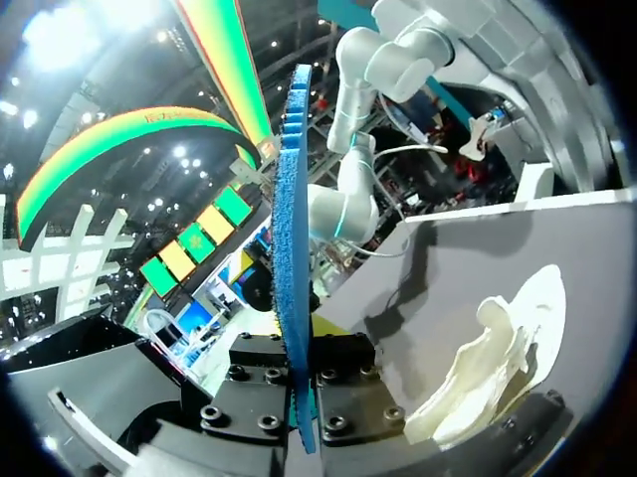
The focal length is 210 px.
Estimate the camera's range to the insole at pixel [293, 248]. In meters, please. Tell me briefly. 0.06 meters.
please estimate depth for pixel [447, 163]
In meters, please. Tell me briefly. Roughly 2.52 meters from the viewpoint.
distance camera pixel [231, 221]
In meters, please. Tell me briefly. About 6.36 meters.
